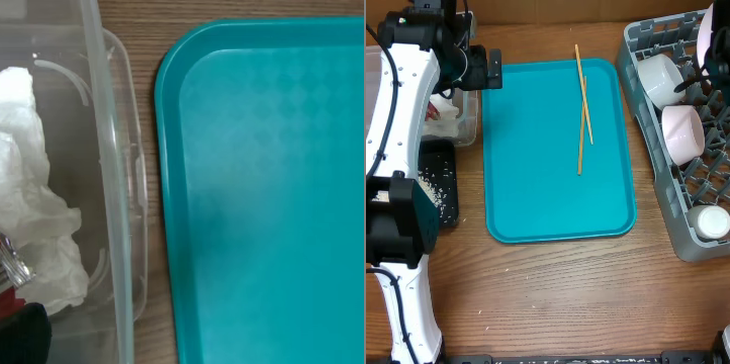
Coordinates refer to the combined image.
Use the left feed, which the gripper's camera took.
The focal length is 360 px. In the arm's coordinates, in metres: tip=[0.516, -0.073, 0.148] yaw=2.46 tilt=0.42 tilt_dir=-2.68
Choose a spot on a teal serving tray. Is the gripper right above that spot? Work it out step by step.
Teal serving tray: pixel (308, 197)
Going straight down, the gripper lands at: (179, 233)
Gap right in the image ≈ 0.093 m
Gap up in the image ≈ 0.022 m
Image right, in the arm's axes = (cos(yaw), sin(yaw)) = (cos(2.46), sin(2.46)) = (-0.777, 0.630)
Image up, in the arm's axes = (-sin(yaw), cos(yaw)) = (-0.630, -0.777)
Move = gap right · image right + gap up · image up = 0.093 · (-0.777, 0.630) + 0.022 · (-0.630, -0.777) = (-0.086, 0.041) m
New position = tip + move = (0.516, -0.073) + (-0.086, 0.041) = (0.430, -0.032) m
Distance to move = √((-0.086)² + 0.041²) = 0.095 m
Lined up (within 0.02 m)? 0.095 ≥ 0.02, so no
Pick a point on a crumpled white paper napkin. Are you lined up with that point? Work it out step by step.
Crumpled white paper napkin: pixel (8, 142)
Going straight down, the gripper lands at: (179, 233)
Gap right in the image ≈ -0.092 m
Gap up in the image ≈ 0.055 m
Image right, in the arm's axes = (cos(yaw), sin(yaw)) = (cos(2.46), sin(2.46)) = (-0.777, 0.630)
Image up, in the arm's axes = (-sin(yaw), cos(yaw)) = (-0.630, -0.777)
Move = gap right · image right + gap up · image up = -0.092 · (-0.777, 0.630) + 0.055 · (-0.630, -0.777) = (0.037, -0.101) m
New position = tip + move = (0.516, -0.073) + (0.037, -0.101) = (0.553, -0.174) m
Distance to move = √(0.037² + (-0.101)²) = 0.108 m
Lined up (within 0.02 m)? 0.108 ≥ 0.02, so no
